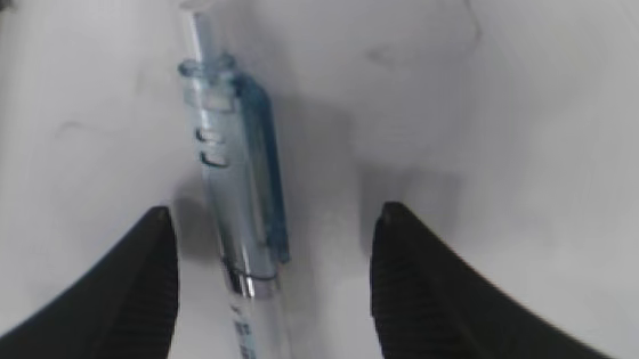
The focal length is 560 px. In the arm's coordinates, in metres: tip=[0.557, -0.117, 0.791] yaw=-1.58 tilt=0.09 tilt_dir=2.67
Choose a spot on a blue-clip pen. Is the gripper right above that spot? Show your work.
Blue-clip pen: pixel (241, 229)
Where the gripper would land: (270, 221)
Offset right in the image: about -0.006 m
Offset up in the image: about 0.004 m
Image right, in the arm's axes = (cos(yaw), sin(yaw)) = (cos(-1.58), sin(-1.58)) = (-0.009, -1.000)
Image up, in the arm's axes = (-sin(yaw), cos(yaw)) = (1.000, -0.009)
Move = offset right * image right + offset up * image up = -0.006 * (-0.009, -1.000) + 0.004 * (1.000, -0.009) = (0.004, 0.006) m
New position = tip + move = (0.557, -0.117) + (0.004, 0.006) = (0.561, -0.111) m
Distance to move = sqrt(0.004^2 + 0.006^2) = 0.007 m
Lined up (within 0.02 m)? 0.007 < 0.02, so yes
